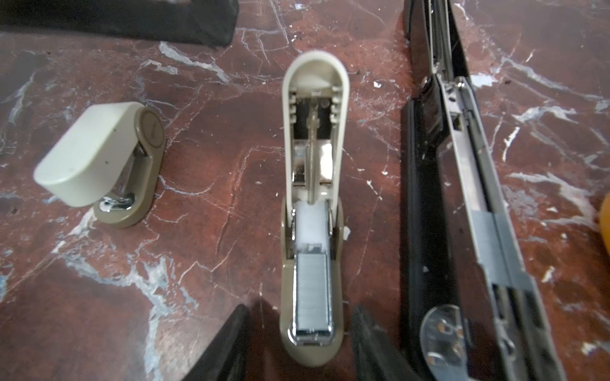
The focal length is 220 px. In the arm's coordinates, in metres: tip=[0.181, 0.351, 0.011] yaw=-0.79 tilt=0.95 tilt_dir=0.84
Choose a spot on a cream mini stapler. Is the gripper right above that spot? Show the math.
Cream mini stapler: at (316, 81)
Spot straight below the gripper: (294, 314)
Offset right in the picture ≈ 0.012 m
Offset up in the picture ≈ 0.064 m
Picture right, in the arm's axes = (cos(yaw), sin(yaw)) = (cos(-0.79), sin(-0.79)) = (0.704, -0.710)
Picture up, in the arm's axes = (-sin(yaw), cos(yaw)) = (0.710, 0.704)
Move = offset right * picture right + offset up * picture up = 0.012 * (0.704, -0.710) + 0.064 * (0.710, 0.704) = (0.054, 0.037) m
Target = tip + move = (0.181, 0.351) + (0.054, 0.037) = (0.235, 0.388) m
Distance to move = sqrt(0.054^2 + 0.037^2) = 0.065 m
Lined up (within 0.02 m)? 0.065 >= 0.02, so no
